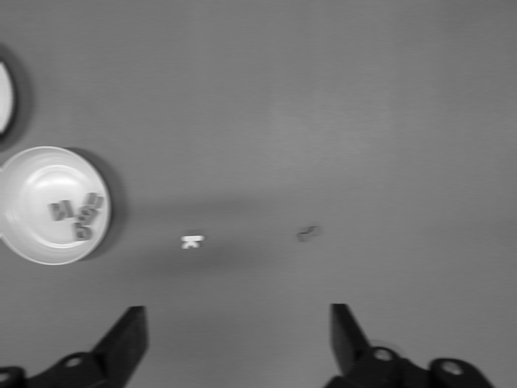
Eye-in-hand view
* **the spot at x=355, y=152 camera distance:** 518 mm
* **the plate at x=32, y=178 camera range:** 528 mm
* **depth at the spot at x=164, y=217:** 535 mm
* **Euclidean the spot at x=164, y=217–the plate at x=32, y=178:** 234 mm
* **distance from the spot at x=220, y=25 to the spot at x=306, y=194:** 310 mm
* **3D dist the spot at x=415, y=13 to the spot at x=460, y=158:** 245 mm
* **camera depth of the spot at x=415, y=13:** 495 mm
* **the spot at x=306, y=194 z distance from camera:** 526 mm
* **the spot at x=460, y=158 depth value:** 514 mm
